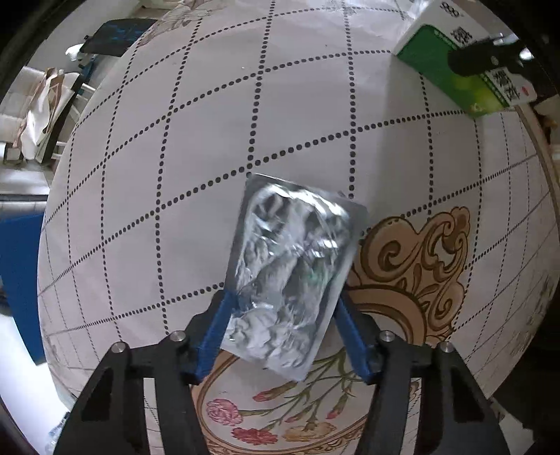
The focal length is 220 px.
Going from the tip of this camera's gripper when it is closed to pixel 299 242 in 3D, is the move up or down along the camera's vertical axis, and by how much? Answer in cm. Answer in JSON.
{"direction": "up", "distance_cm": 3.3}

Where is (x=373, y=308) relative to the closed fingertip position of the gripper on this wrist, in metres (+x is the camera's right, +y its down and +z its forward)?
(0.065, 0.015, 0.008)

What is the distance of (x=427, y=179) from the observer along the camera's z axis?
124 millimetres

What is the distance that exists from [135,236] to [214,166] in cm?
8.1

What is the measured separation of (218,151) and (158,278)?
0.100 metres

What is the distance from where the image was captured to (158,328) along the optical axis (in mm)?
141

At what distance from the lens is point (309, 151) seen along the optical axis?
0.125 m

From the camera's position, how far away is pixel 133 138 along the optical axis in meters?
0.125

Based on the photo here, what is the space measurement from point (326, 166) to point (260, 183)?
0.150 feet

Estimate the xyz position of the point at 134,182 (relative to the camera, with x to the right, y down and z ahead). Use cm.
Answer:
(-11.3, -4.2, 13.1)

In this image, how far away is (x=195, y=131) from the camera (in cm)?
12.4

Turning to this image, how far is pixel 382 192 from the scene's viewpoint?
4.99 inches

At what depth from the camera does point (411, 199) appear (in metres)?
0.127

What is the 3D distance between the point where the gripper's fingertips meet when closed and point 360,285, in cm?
5.3

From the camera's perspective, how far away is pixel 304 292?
0.360 ft

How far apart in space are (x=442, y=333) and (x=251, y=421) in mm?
203

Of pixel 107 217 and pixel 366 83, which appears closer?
pixel 366 83

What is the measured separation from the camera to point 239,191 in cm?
12.9

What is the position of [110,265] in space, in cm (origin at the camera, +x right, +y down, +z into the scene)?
(-14.8, 2.3, 14.0)

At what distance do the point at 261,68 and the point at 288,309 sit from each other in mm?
158

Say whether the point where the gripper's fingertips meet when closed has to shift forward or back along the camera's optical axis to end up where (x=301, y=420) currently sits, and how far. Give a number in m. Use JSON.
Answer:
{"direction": "forward", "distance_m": 0.026}

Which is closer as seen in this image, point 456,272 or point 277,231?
point 277,231

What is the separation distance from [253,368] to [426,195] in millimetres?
182

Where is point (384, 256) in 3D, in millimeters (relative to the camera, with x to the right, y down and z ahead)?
(68, 12, 132)
